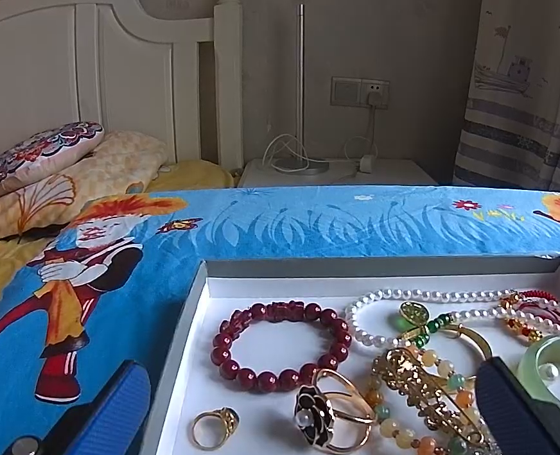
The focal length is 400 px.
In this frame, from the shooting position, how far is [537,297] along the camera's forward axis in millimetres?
247

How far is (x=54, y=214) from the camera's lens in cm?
75.1

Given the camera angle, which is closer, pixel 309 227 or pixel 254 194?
pixel 309 227

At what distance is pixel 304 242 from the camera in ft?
1.180

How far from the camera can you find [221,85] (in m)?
1.060

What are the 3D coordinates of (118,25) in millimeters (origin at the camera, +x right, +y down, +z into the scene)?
(-483, -596, 990)

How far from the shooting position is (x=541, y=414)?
0.069m

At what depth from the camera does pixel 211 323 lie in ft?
0.813

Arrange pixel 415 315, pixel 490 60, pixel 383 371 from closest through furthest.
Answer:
pixel 383 371, pixel 415 315, pixel 490 60

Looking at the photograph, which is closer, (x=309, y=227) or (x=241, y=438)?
(x=241, y=438)

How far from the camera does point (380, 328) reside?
0.243m

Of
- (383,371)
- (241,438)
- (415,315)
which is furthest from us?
(415,315)

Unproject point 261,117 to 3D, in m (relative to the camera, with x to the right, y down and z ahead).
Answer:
(-0.058, -0.325, 1.134)

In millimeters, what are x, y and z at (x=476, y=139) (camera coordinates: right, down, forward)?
(475, -223, 869)

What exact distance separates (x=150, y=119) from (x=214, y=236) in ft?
2.847

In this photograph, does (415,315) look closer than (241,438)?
No

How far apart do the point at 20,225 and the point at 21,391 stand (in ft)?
2.347

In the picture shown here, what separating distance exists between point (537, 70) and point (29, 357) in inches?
40.13

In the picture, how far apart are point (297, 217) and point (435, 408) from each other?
0.269 meters

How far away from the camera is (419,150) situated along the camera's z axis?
1171 mm

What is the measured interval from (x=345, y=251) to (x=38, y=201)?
2.421 ft

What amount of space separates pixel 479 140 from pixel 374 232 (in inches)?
26.05

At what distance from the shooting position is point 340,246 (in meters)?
0.352
